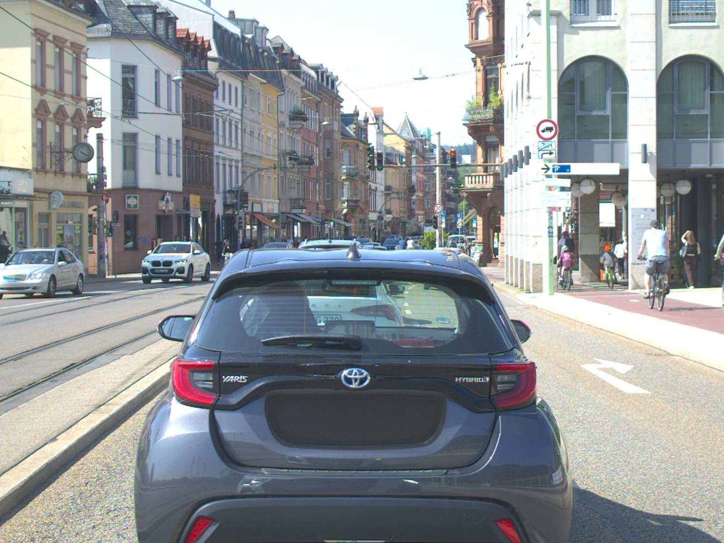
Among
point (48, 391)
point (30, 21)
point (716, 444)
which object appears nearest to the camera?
point (716, 444)

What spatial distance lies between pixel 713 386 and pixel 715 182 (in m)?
34.5

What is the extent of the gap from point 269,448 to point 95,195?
226 ft

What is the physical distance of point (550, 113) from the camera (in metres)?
44.8

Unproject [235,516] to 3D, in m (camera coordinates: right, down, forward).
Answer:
(-0.48, 0.92, 5.87)

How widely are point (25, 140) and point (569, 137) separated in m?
32.8

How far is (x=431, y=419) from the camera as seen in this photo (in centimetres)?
591

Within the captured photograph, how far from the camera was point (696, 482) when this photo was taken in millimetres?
10237

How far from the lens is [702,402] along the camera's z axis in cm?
1535

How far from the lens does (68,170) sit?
69631 mm

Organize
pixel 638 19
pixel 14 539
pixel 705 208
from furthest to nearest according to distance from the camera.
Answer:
pixel 705 208 → pixel 638 19 → pixel 14 539

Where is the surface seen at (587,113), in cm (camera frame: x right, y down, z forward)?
(656, -455, 4510)

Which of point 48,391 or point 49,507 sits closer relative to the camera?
point 49,507

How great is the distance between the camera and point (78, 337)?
23895 millimetres

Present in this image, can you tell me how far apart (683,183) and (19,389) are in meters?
36.9

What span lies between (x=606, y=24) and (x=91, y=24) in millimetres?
34763

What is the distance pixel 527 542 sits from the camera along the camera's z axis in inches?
233

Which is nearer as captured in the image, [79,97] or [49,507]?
[49,507]

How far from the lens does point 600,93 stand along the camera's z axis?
45.3m

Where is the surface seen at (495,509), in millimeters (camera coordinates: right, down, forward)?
(504, 890, 5850)

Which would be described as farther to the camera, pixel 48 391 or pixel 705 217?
pixel 705 217

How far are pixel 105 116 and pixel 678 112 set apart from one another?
36.9 m

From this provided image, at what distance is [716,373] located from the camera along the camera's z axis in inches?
739
